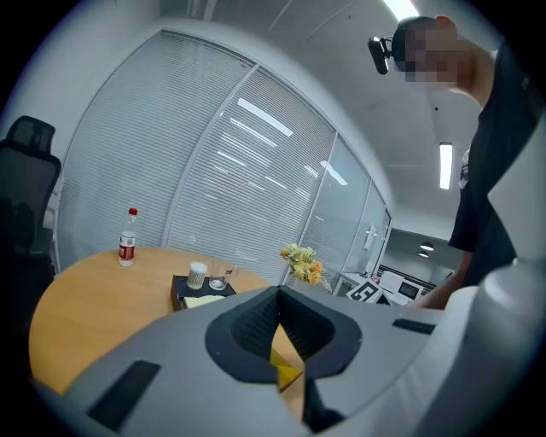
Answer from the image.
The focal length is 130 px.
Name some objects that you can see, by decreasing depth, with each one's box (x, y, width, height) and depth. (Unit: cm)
yellow flower bouquet: [280, 243, 51, 48]; 43.9 cm
yellow object: [311, 261, 11, 12]; 39.5 cm
clear glass mug: [209, 259, 29, 32]; 39.3 cm
yellow object: [309, 271, 12, 13]; 37.9 cm
white ribbed cup: [187, 262, 20, 27]; 34.3 cm
black tray: [171, 276, 64, 36]; 30.6 cm
yellow object: [183, 295, 41, 13]; 27.2 cm

